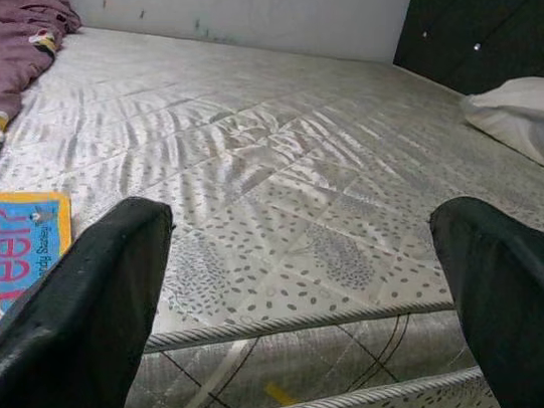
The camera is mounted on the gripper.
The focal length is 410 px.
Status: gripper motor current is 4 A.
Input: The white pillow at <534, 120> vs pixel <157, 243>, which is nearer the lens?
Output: Pixel <157, 243>
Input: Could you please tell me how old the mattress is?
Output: I'm afraid the mattress's age can't be determined from the photo.
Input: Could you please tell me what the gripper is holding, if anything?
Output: The gripper isn't holding anything; its jaws are open and empty.
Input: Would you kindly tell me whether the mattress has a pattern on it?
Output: Yes, it does.
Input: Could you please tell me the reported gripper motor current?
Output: It is 4 A.
